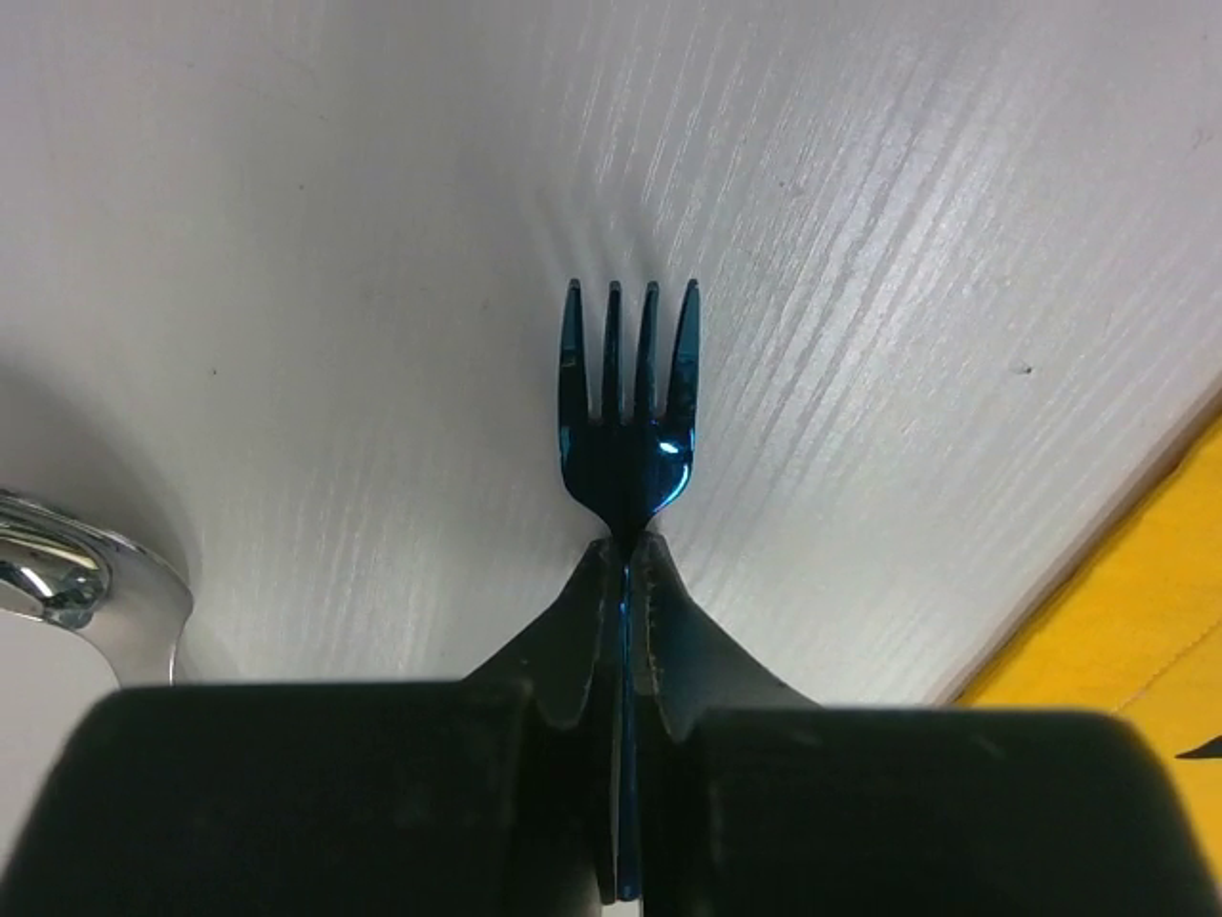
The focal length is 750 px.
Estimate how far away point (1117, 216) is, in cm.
11.1
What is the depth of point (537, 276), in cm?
11.4
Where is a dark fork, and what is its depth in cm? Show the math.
Pixel: (625, 469)
Opposite edges: (558, 416), (693, 418)
Size in the image = sqrt((693 - 558)^2 + (418 - 416)^2) = 135 px
Actual size ≈ 2.3 cm
Depth = focal length * actual size / size in the image = 750 * 2.3 / 135 = 12.8 cm
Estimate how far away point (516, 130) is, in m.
0.101
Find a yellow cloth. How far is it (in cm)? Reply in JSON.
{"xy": [1127, 644], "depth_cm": 17.1}
